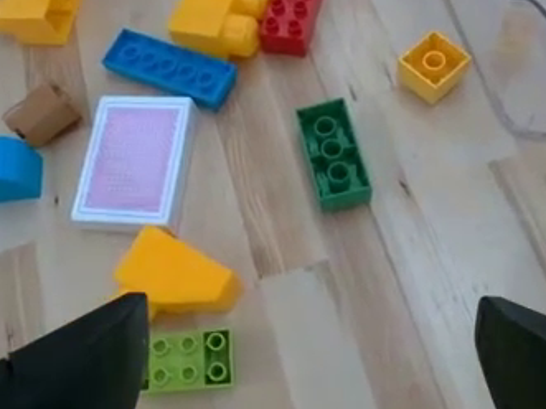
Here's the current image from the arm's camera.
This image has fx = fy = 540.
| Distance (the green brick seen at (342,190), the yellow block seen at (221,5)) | 6 inches |
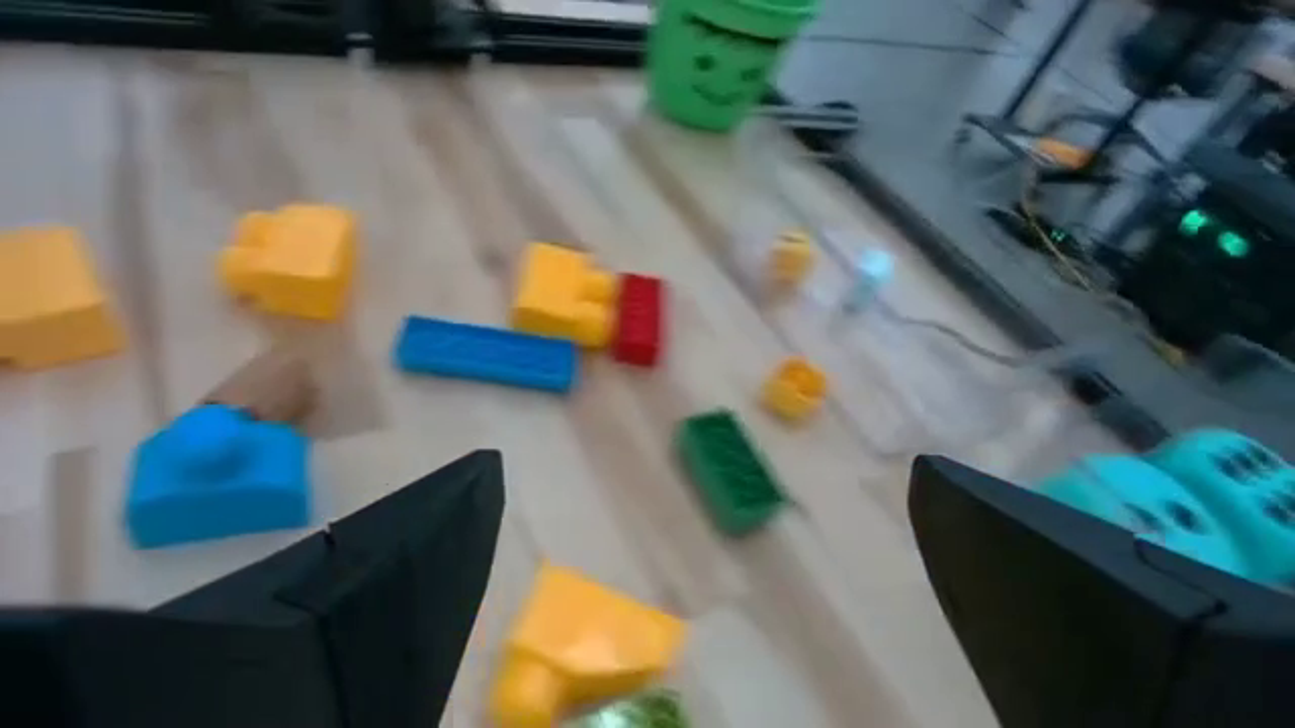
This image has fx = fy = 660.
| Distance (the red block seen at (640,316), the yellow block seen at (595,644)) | 8 inches |
